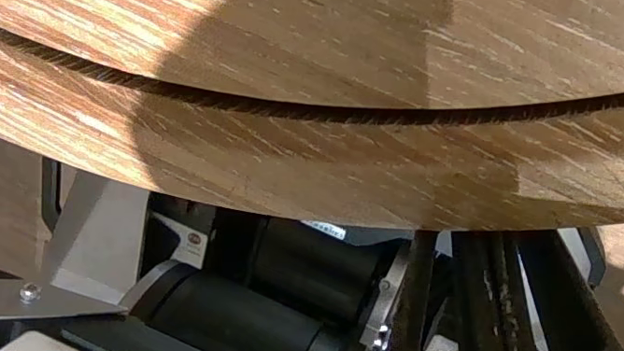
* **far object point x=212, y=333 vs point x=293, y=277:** point x=293, y=277
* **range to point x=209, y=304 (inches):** 17.6
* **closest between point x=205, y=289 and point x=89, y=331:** point x=89, y=331
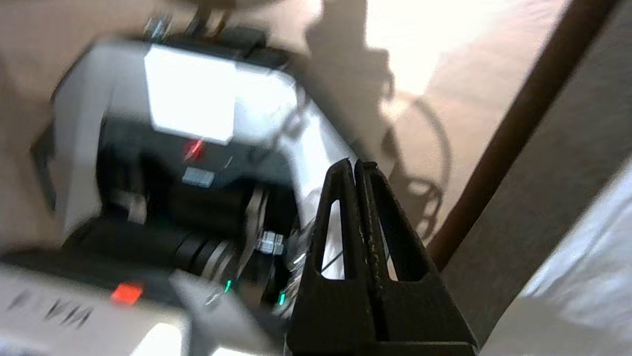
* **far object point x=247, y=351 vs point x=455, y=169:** point x=455, y=169
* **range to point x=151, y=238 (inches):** 15.6
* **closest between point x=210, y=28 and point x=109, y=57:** point x=109, y=57
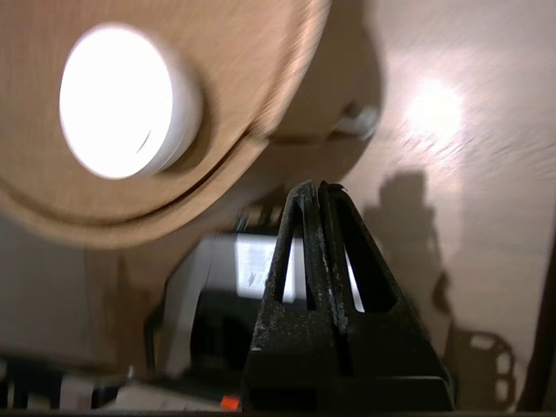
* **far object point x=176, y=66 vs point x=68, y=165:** point x=68, y=165
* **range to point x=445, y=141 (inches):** 28.5
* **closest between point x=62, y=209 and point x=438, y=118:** point x=62, y=209
